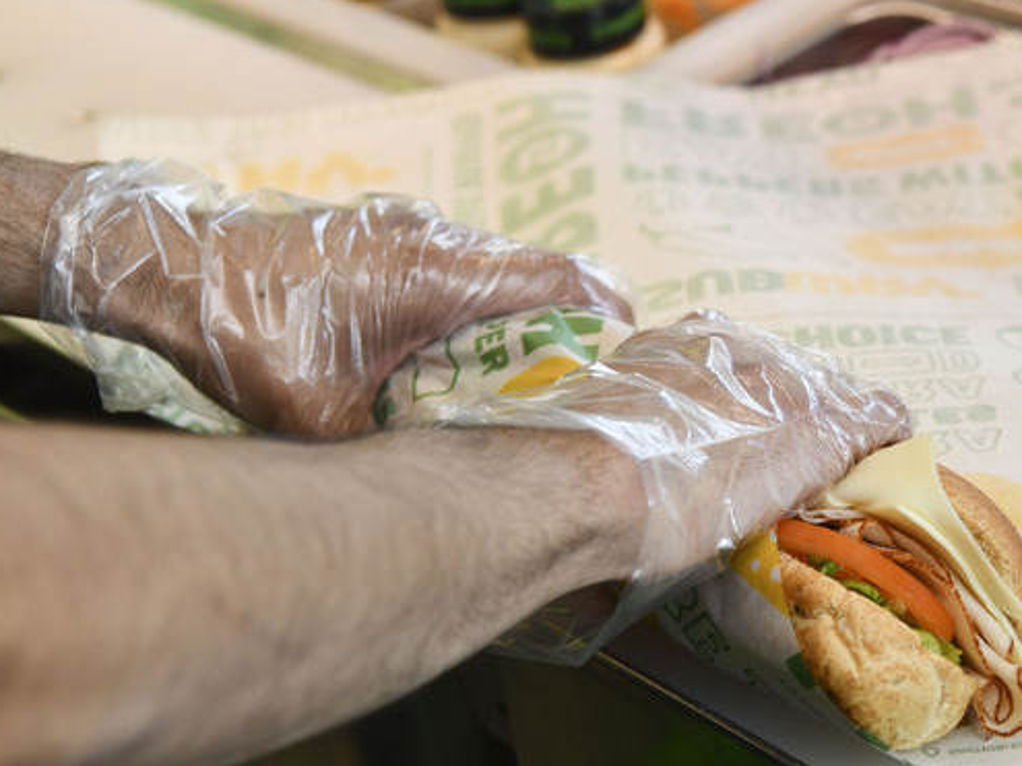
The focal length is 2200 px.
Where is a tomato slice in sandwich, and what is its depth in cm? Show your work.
Pixel: (868, 570)
Endpoints: (781, 521), (954, 624)
Apparent span = √((954 − 781)² + (624 − 521)²) = 201 px
Actual span ≈ 5.6 cm
Distance = focal length × actual span ÷ apparent span = 2200 × 5.6 ÷ 201 = 61.3 cm
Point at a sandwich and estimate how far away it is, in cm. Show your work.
Pixel: (913, 601)
Endpoints: (851, 469), (987, 733)
Apparent span = √((987 − 851)² + (733 − 469)²) = 297 px
Actual span ≈ 8.2 cm
Distance = focal length × actual span ÷ apparent span = 2200 × 8.2 ÷ 297 = 60.7 cm
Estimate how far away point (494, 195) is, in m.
0.853
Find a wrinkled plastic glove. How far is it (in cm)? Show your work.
Pixel: (281, 290)
Endpoints: (46, 277), (628, 306)
Apparent span = √((628 − 46)² + (306 − 277)²) = 583 px
Actual span ≈ 18.6 cm
Distance = focal length × actual span ÷ apparent span = 2200 × 18.6 ÷ 583 = 70.2 cm
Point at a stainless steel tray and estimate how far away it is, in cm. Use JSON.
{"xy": [915, 13], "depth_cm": 102.7}
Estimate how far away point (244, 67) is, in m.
0.999
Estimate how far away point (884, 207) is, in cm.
85.1
